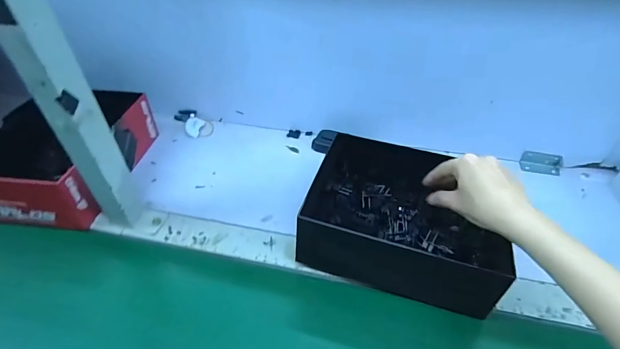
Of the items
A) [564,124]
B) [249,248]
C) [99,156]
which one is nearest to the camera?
[99,156]

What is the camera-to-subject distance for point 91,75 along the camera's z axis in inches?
20.27

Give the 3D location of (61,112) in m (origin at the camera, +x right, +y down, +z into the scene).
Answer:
(-0.259, -0.064, 0.366)

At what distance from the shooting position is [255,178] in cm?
58.5

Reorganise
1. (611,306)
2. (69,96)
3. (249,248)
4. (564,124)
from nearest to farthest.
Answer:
(611,306) < (69,96) < (249,248) < (564,124)

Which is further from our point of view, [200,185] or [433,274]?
[200,185]

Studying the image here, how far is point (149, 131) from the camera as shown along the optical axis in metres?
0.64

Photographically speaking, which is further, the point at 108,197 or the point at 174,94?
the point at 174,94

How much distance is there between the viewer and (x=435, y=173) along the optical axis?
0.41 metres

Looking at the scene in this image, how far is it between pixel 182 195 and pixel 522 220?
45.5cm

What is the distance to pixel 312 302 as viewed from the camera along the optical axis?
17.86 inches

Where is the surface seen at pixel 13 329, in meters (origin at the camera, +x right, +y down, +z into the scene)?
(-0.485, 0.253, 0.574)

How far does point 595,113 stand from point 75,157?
728mm

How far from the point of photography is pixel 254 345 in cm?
43.7

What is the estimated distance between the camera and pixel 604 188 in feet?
1.83

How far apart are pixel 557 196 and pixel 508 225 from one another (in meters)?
0.33

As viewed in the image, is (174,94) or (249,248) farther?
(174,94)

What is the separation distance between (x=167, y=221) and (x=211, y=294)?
0.12 meters

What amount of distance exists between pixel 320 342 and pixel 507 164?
0.43m

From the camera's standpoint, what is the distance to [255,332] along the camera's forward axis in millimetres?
441

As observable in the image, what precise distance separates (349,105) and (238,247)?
13.26 inches

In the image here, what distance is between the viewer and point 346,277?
1.441 ft

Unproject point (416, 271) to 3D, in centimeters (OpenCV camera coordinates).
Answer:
(12.4, 11.2, 40.7)
